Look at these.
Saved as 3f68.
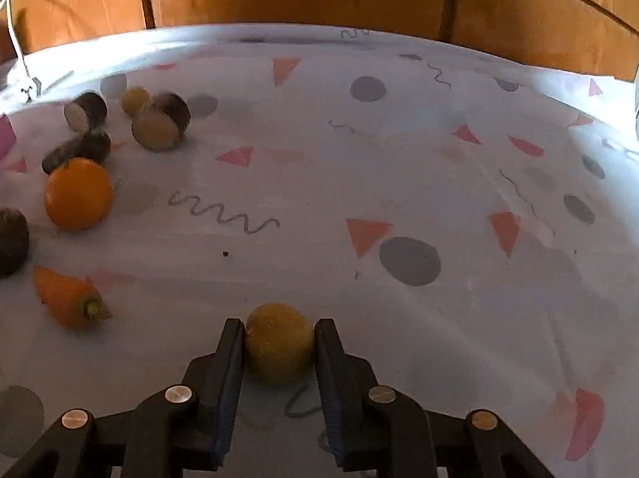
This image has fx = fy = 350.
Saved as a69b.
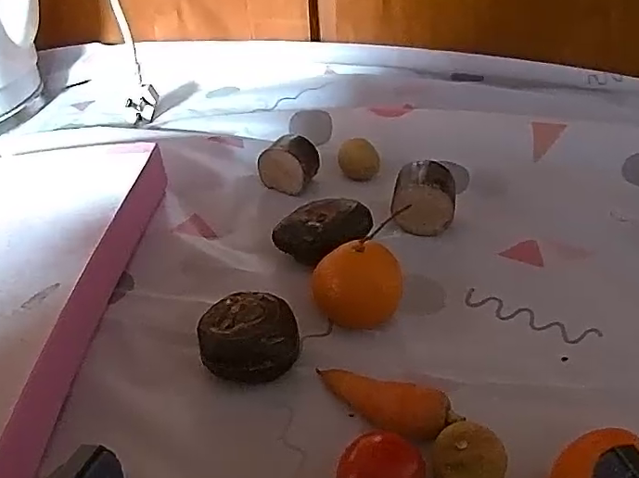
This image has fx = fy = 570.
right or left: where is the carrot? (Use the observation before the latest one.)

left

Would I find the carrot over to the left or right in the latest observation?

right

